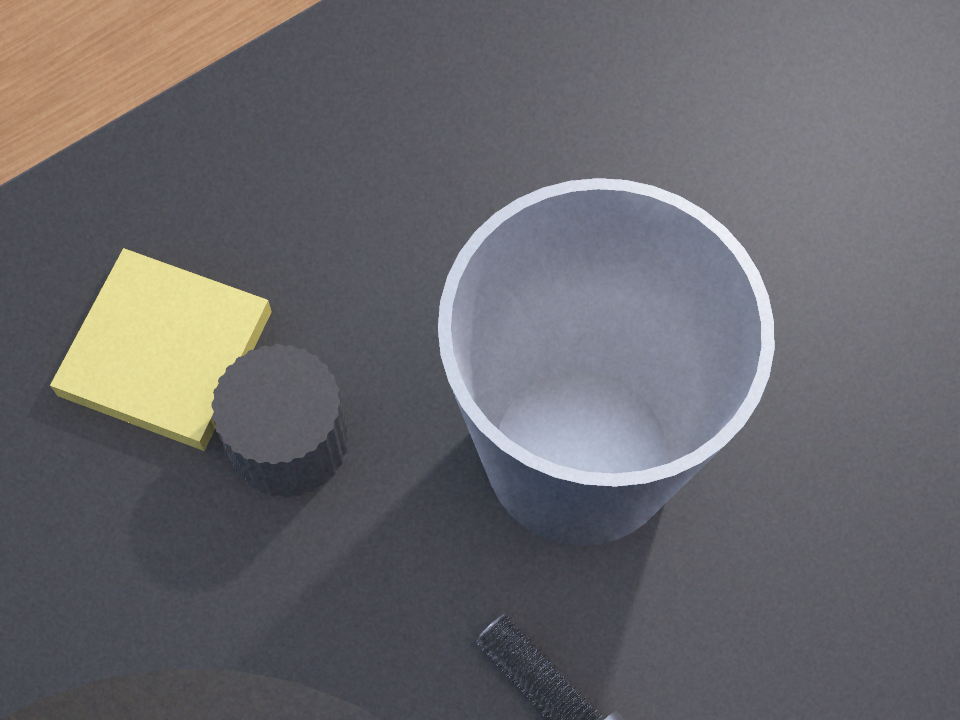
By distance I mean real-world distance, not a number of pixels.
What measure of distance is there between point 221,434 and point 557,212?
0.110 m

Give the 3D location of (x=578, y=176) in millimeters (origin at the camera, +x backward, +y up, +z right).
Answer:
(-463, 57, 31)

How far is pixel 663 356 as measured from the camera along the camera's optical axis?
1.334ft

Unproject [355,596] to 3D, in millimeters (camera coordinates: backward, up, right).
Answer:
(-411, -65, -34)

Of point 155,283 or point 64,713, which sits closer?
point 64,713

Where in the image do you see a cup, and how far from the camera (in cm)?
[602,352], 42.3 cm

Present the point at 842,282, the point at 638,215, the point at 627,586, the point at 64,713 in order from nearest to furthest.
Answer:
1. the point at 64,713
2. the point at 638,215
3. the point at 627,586
4. the point at 842,282

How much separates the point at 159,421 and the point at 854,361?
7.98 inches

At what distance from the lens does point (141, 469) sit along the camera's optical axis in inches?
16.74

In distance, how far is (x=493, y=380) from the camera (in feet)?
1.328

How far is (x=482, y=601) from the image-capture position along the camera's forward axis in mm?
411

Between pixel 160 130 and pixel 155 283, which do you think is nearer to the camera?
pixel 155 283

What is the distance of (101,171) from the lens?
1.518 ft

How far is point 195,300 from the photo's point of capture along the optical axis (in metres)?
0.437

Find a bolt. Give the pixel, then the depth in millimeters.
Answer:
(534,673), 389 millimeters

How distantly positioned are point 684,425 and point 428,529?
0.077 m

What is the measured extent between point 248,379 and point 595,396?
0.100 metres

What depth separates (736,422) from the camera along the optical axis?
33.5cm

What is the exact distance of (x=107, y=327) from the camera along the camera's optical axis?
0.433 metres
